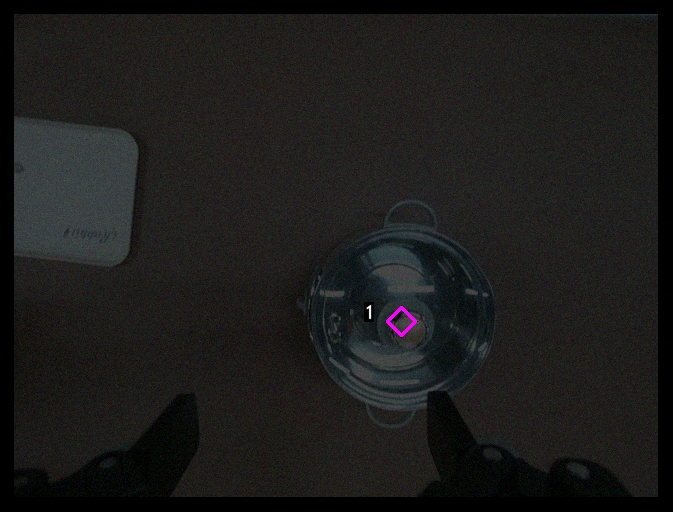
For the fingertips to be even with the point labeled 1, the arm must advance 29cm.
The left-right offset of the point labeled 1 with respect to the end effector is 9cm to the right.
